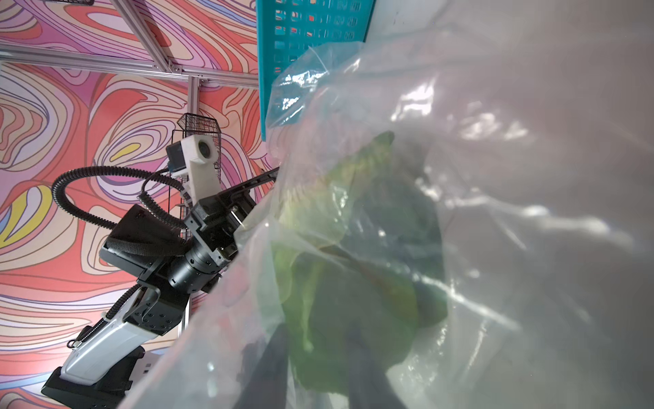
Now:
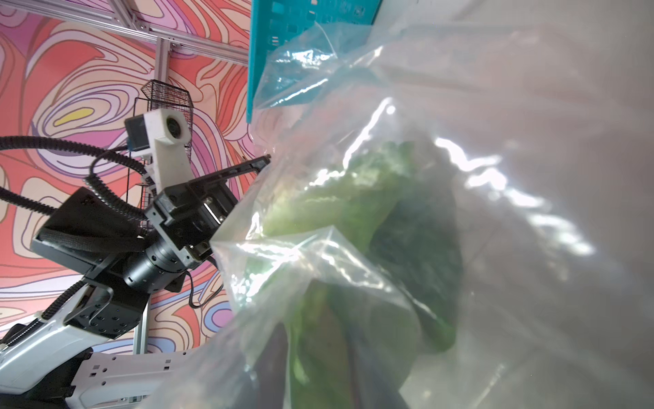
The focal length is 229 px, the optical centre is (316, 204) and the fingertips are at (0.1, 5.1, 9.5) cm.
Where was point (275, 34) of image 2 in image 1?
[278, 65]
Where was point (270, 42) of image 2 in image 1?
[274, 72]
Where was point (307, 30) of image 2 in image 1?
[302, 55]
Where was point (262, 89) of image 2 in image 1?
[270, 111]
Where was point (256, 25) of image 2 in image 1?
[262, 59]
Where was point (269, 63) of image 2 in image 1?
[274, 87]
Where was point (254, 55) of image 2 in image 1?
[262, 84]
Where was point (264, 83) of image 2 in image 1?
[272, 105]
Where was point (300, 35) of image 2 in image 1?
[297, 61]
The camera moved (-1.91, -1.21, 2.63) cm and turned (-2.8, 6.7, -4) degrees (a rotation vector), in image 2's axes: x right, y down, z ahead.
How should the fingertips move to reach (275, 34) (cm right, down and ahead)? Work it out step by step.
In image 1: (278, 65)
Lens distortion: small
Corrected for the turn = (278, 65) rotated by (2.8, -6.7, 4) degrees = (259, 42)
Parallax in x = 259 - 275 = -16 px
Pixels from centre = 259 - 316 = -57 px
Depth = (focal length * move right - pixels from centre * move ahead) / parallax = (229 * (-1.91) - (-57) * 2.63) / (-16) = (-437.39 - (-149.91)) / (-16) = -287.48 / (-16) = 18.0 cm
Right of the camera ≈ -3.1 cm
Down from the camera ≈ -12.4 cm
Offset = (right, down, depth) - fingertips = (-3.1, -12.4, 18.0) - (0.1, 5.1, 9.5) = (-3.2, -17.5, 8.5) cm
Between the fingers? no
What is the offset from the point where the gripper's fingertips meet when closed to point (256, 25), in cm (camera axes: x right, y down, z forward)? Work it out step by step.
In image 1: (262, 59)
Lens distortion: small
Corrected for the turn = (262, 59) rotated by (2.8, -6.7, 4) degrees = (242, 33)
Parallax in x = 242 - 256 = -14 px
Pixels from centre = 242 - 316 = -74 px
Depth = (focal length * move right - pixels from centre * move ahead) / parallax = (229 * (-1.91) - (-74) * 2.63) / (-14) = (-437.39 - (-194.62)) / (-14) = -242.77 / (-14) = 17.3 cm
Right of the camera ≈ -4.5 cm
Down from the camera ≈ -12.6 cm
Offset = (right, down, depth) - fingertips = (-4.5, -12.6, 17.3) - (0.1, 5.1, 9.5) = (-4.6, -17.7, 7.8) cm
Between the fingers? no
